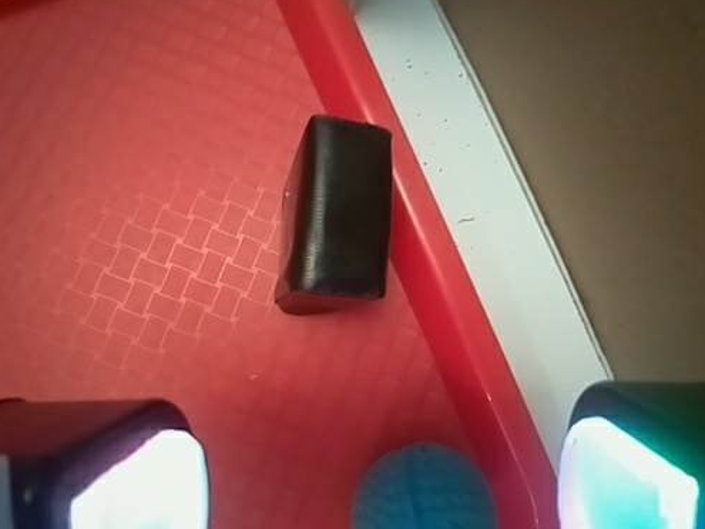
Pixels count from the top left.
The point at <234, 465> appears at a camera distance of 14.4 cm.
The distance from the camera to the black box seen at <336, 213> comes out to 10.7 cm.
From the lens, the point at <559, 415> is about 16.5 cm away.
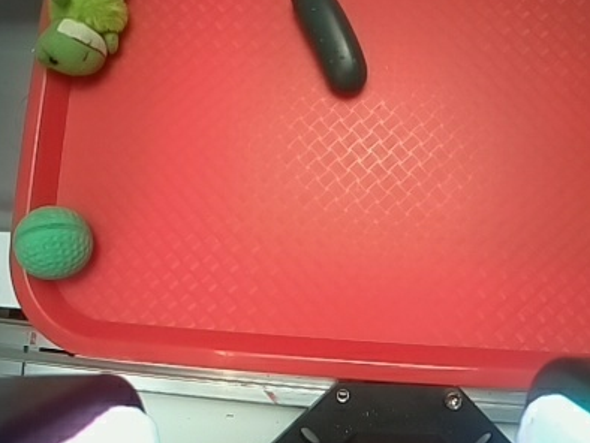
The red tray seen at <376, 347> appears at a camera distance of 27.6 cm.
The distance from the camera to the point at <446, 229> comes out to 28.4 cm.
From the lens, the point at <357, 229> is about 28.8 cm away.
